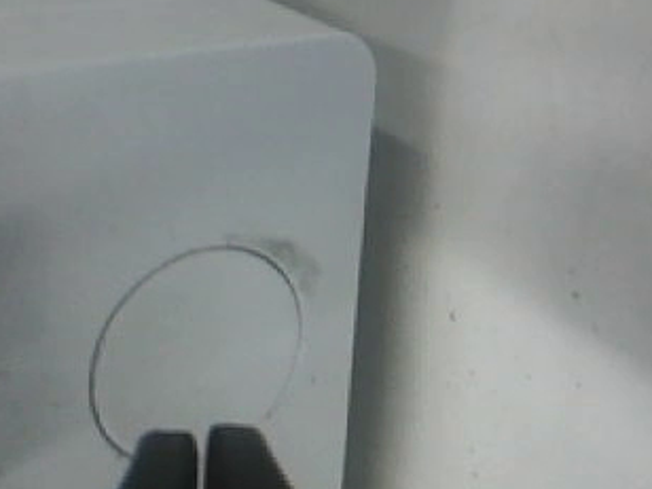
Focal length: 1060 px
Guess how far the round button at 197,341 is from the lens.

0.152 m

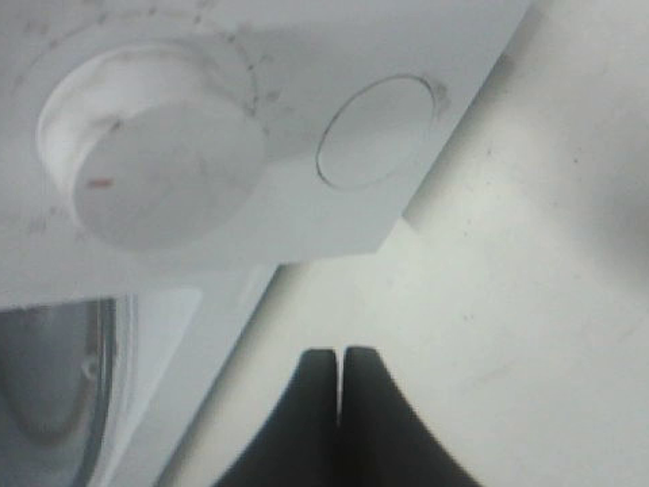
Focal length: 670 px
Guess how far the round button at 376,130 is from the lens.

0.165 m

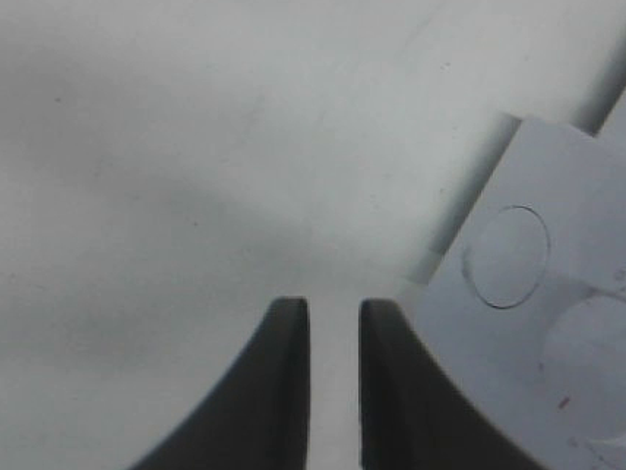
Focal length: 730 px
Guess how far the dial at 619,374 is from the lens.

0.183 m

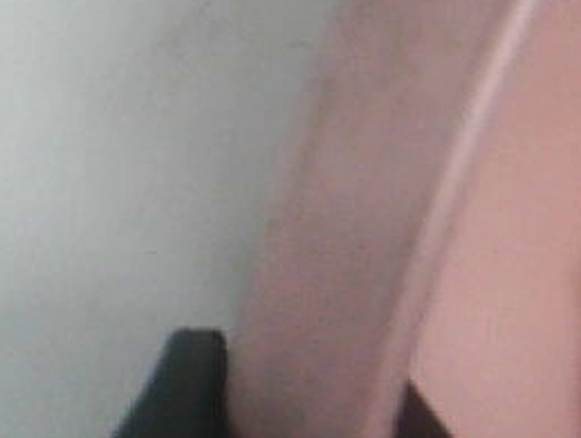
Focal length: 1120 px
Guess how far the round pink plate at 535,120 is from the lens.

0.132 m

